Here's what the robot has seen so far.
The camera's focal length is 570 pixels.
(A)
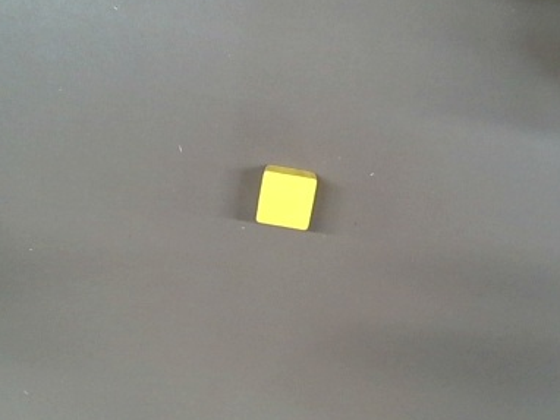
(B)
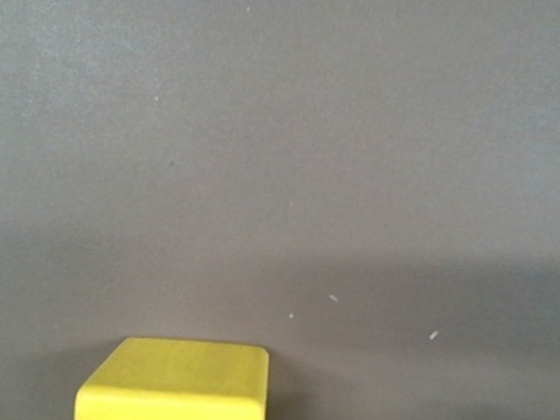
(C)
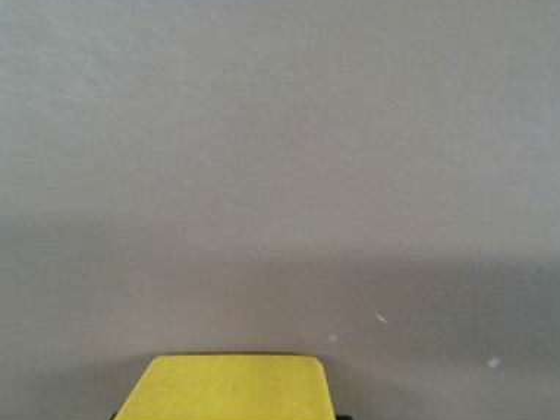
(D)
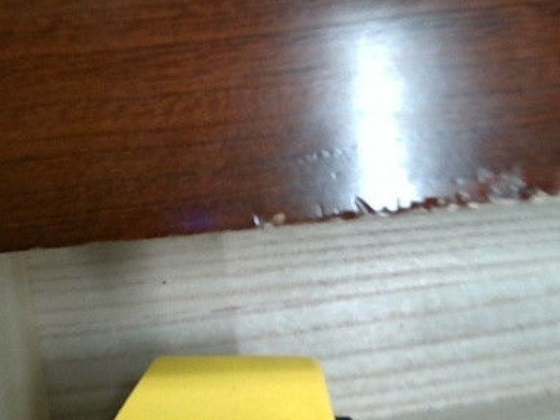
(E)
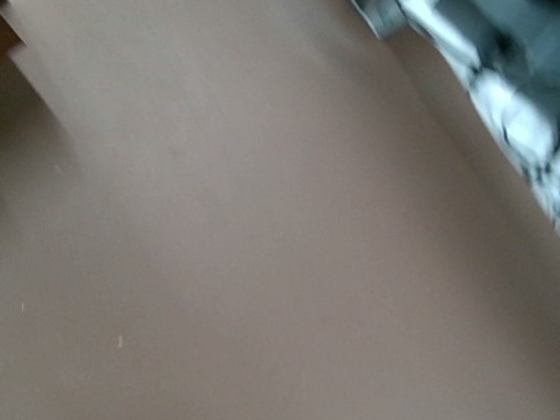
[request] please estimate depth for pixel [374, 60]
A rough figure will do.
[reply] Approximately 633 mm
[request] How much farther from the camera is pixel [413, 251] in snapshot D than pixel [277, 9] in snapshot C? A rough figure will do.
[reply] 81 mm
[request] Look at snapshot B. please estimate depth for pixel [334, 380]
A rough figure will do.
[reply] Approximately 193 mm
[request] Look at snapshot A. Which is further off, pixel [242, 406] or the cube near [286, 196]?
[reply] Pixel [242, 406]
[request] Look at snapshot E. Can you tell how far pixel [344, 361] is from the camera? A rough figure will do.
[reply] Approximately 587 mm
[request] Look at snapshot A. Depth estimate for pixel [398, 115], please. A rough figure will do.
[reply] Approximately 557 mm
